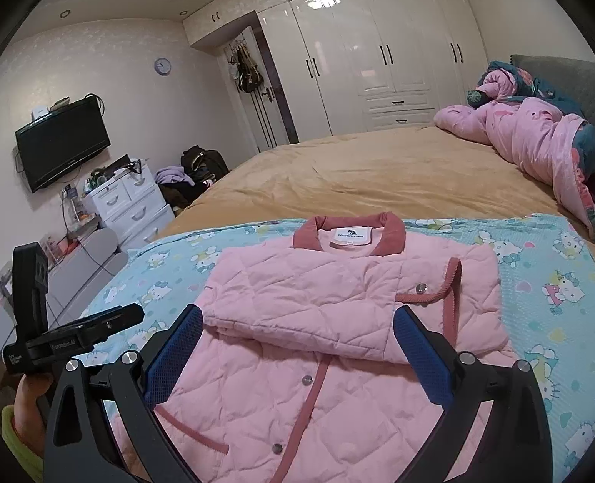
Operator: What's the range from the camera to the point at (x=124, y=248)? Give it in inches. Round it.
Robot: ~50 inches.
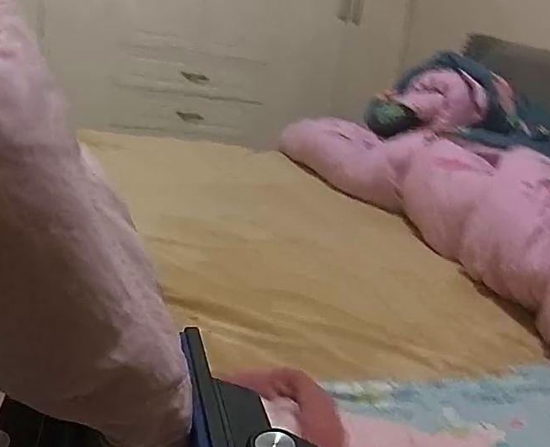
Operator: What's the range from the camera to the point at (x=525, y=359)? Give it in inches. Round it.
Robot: ~31 inches.
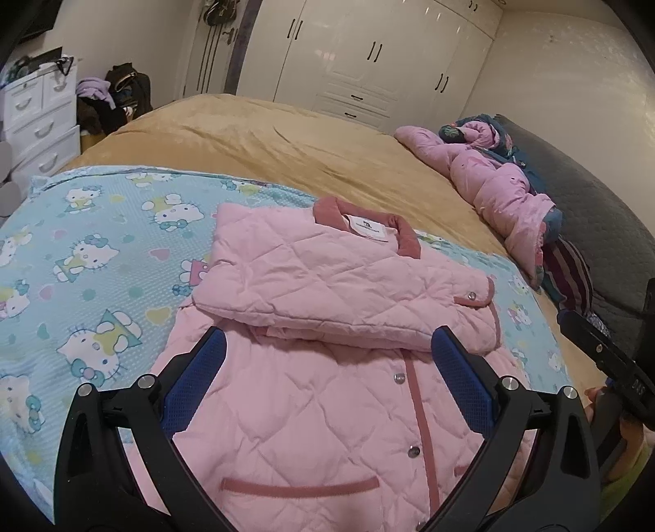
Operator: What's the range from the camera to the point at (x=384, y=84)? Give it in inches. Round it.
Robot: ~80 inches.
